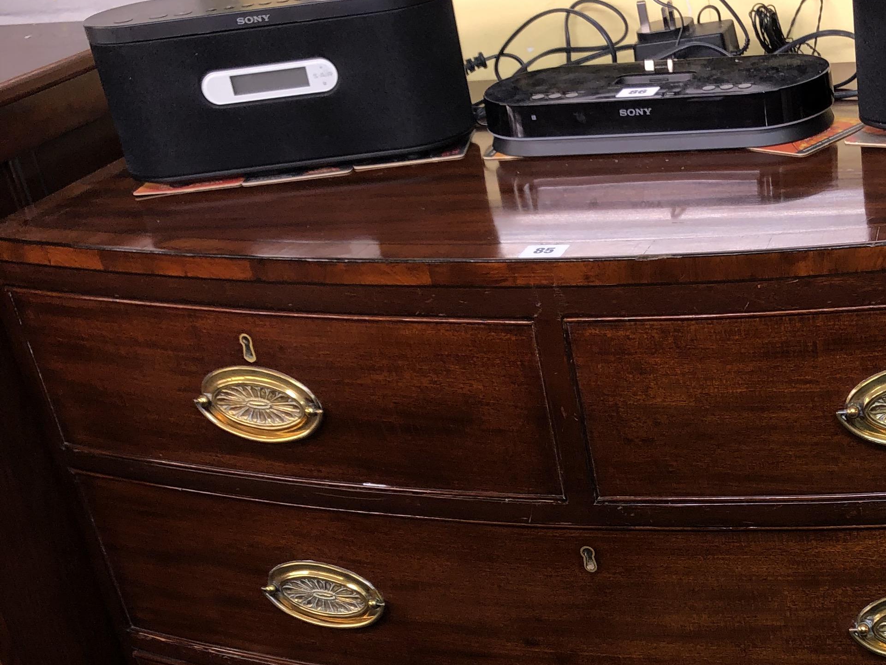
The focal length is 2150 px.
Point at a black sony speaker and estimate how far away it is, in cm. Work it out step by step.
Position in the image: (283, 77)
Edges: (108, 91), (462, 60)
Size in pixels = √((462 − 108)² + (91 − 60)²) = 355 px
Real size ≈ 27.9 cm
Distance = focal length × real size ÷ size in pixels = 2150 × 27.9 ÷ 355 = 169.0 cm
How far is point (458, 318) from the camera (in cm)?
154.6
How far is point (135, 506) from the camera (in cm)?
176.7
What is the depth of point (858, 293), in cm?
147.4
